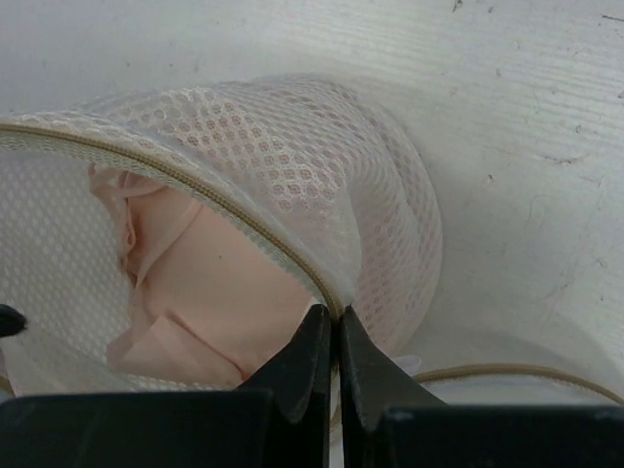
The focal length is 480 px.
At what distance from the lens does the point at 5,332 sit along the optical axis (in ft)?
0.49

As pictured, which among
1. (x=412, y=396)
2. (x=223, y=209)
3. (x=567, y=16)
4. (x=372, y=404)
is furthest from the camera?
(x=567, y=16)

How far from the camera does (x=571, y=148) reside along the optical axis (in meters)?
0.19

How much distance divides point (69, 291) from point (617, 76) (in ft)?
0.81

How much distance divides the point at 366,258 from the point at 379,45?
0.11 metres

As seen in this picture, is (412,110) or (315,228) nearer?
(315,228)

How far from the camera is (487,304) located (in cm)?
21.6

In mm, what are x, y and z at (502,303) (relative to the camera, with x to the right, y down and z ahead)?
(88, 32, 213)

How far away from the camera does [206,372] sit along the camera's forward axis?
22.4 centimetres

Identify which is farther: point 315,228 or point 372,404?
point 315,228

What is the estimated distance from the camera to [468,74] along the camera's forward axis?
0.21 metres

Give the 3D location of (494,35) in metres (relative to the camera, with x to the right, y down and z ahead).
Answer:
(0.078, -0.085, 0.200)

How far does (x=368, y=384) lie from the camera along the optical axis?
3.26 inches

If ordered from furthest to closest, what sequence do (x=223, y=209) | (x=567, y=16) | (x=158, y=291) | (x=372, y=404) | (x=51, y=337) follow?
(x=158, y=291), (x=51, y=337), (x=567, y=16), (x=223, y=209), (x=372, y=404)

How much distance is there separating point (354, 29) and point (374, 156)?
8.1 cm

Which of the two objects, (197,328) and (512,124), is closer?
(512,124)

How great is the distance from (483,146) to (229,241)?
123mm

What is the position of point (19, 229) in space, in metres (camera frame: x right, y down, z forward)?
(-0.120, -0.002, 0.200)

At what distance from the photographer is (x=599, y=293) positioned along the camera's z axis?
0.20 metres

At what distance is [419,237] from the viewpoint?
0.21m

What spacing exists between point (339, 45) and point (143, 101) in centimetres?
12.2

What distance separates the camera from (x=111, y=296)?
22.8 centimetres

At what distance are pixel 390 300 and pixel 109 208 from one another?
0.14 m
